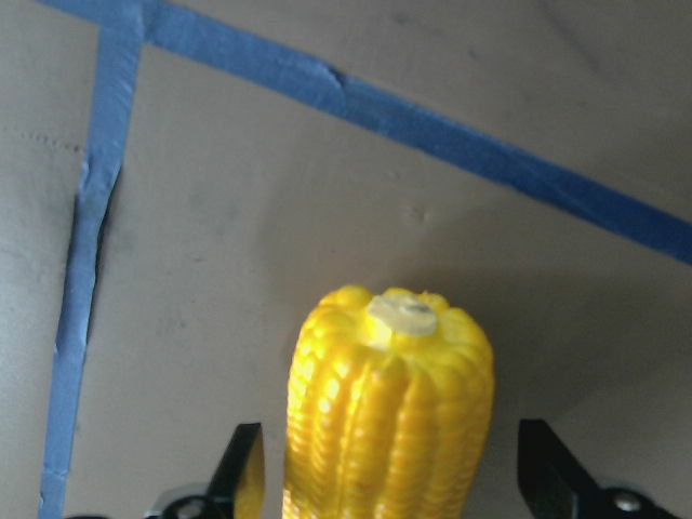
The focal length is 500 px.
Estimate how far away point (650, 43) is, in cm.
10.8
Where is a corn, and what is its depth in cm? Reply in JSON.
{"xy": [393, 383], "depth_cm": 10.4}
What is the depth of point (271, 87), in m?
0.120
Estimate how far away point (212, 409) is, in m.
0.172
